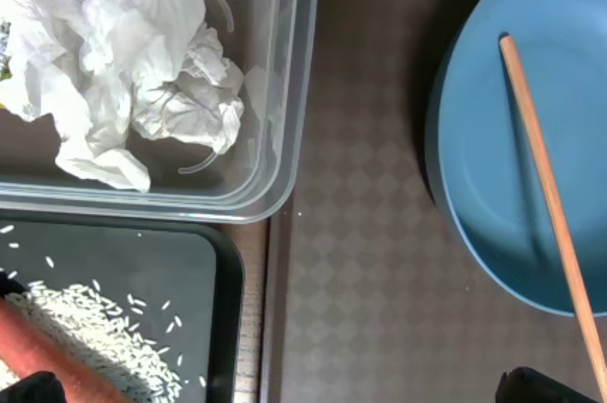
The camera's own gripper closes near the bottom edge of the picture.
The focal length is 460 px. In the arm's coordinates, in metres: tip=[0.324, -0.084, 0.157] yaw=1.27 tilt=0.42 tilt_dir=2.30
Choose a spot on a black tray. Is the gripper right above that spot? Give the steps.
Black tray: at (164, 261)
Spot straight below the gripper: (210, 265)
Gap right in the picture ≈ -0.024 m
Gap up in the picture ≈ 0.004 m
Picture right, in the arm's axes = (cos(yaw), sin(yaw)) = (cos(1.27), sin(1.27)) = (0.296, 0.955)
Picture up, in the arm's axes = (-sin(yaw), cos(yaw)) = (-0.955, 0.296)
Move = gap right * picture right + gap up * picture up = -0.024 * (0.296, 0.955) + 0.004 * (-0.955, 0.296) = (-0.011, -0.022) m
Target = tip + move = (0.324, -0.084) + (-0.011, -0.022) = (0.313, -0.106) m
Distance to move = sqrt((-0.011)^2 + (-0.022)^2) = 0.025 m
Lined up (within 0.02 m)? 0.025 >= 0.02, so no
